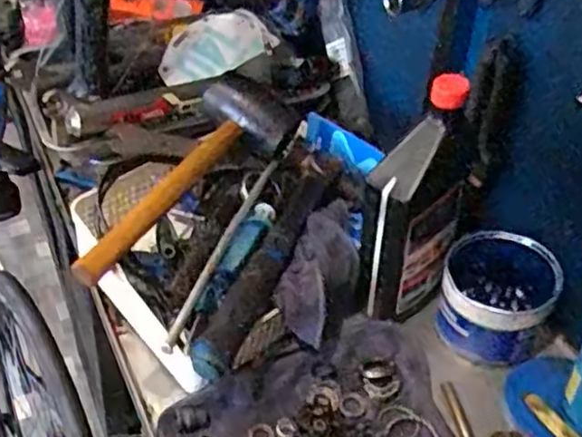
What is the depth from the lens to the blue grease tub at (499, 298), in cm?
69.4
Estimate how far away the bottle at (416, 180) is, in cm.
66.8
